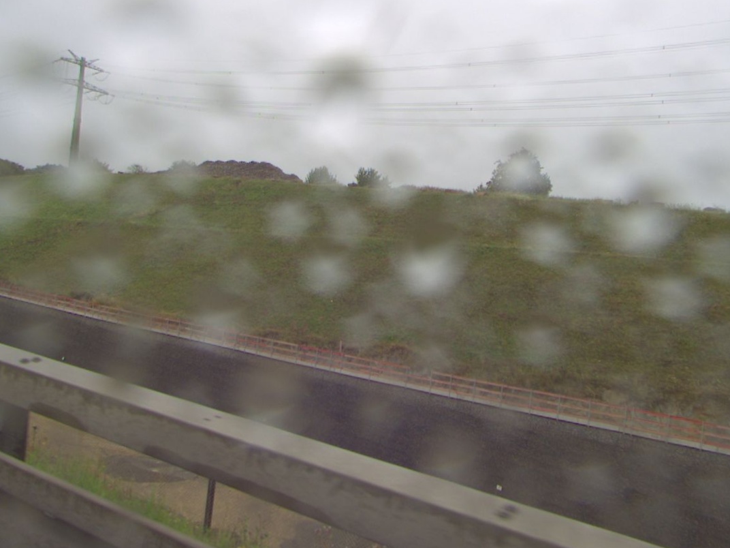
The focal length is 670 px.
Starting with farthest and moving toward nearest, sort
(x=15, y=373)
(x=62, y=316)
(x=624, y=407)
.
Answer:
(x=62, y=316) > (x=15, y=373) > (x=624, y=407)

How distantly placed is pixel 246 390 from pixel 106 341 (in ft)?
66.7

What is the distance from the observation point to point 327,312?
5785cm

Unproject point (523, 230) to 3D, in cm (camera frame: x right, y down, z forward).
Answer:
(1522, -408, 6495)

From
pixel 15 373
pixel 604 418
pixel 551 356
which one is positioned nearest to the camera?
pixel 604 418

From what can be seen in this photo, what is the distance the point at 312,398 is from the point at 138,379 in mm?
20967

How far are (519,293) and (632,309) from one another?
8.64 m

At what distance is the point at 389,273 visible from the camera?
61.0 metres

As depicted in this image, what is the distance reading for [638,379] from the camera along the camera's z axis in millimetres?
41691

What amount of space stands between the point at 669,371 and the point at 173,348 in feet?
132

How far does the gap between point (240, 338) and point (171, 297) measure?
56.0 ft

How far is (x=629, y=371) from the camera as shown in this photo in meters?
42.8

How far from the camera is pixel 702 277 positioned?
4907 centimetres

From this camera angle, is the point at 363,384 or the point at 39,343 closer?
the point at 363,384

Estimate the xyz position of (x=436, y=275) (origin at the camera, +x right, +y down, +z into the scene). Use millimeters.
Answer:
(6164, 134, 58757)

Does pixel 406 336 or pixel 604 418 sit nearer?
pixel 604 418

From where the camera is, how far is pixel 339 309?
190 ft

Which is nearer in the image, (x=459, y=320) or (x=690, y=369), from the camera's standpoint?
(x=690, y=369)

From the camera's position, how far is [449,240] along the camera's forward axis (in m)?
67.0

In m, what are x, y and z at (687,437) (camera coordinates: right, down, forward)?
(17.03, 8.30, 35.83)

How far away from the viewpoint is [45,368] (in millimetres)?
67157

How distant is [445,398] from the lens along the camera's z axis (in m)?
43.9

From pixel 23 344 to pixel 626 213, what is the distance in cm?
6531
